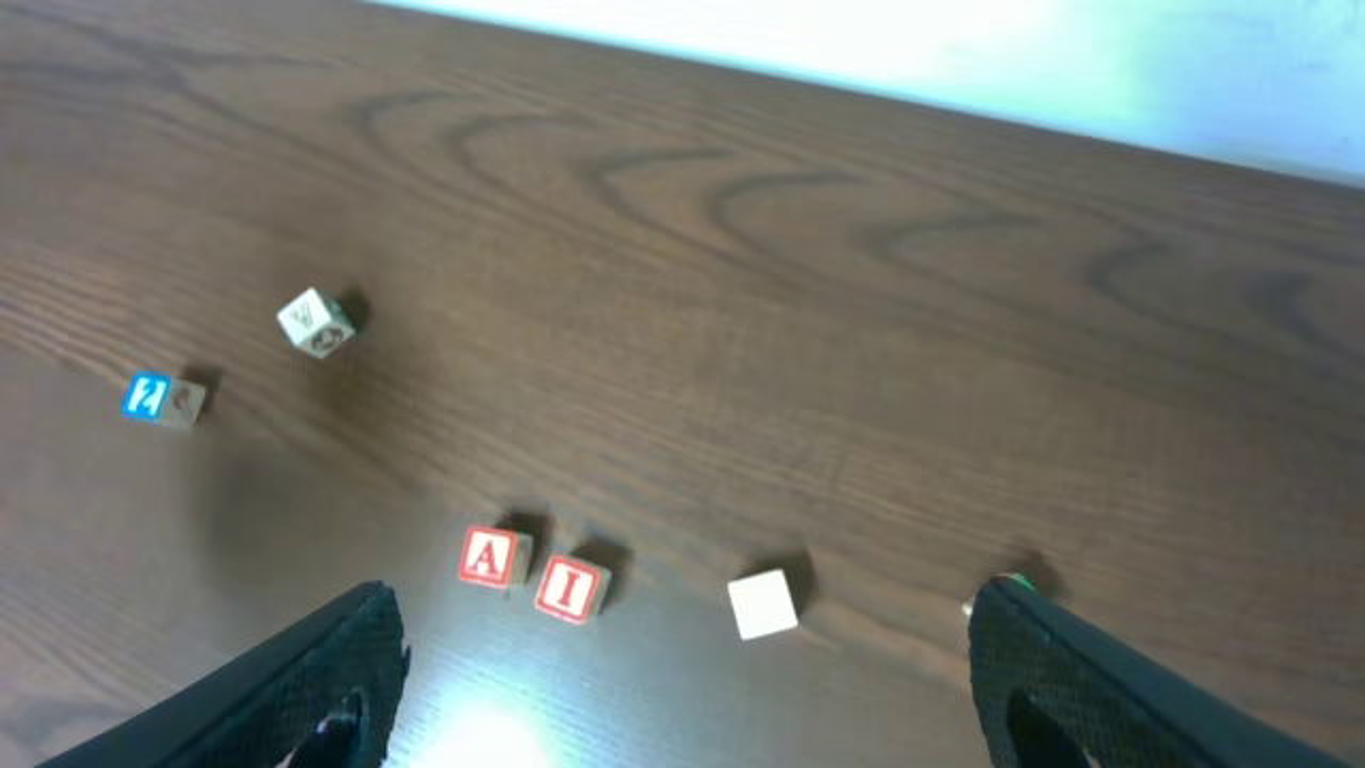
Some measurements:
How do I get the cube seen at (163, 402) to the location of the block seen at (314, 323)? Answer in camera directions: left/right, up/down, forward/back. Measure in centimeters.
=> right 10.1 cm, up 5.2 cm, back 0.1 cm
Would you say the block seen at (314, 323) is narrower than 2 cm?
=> no
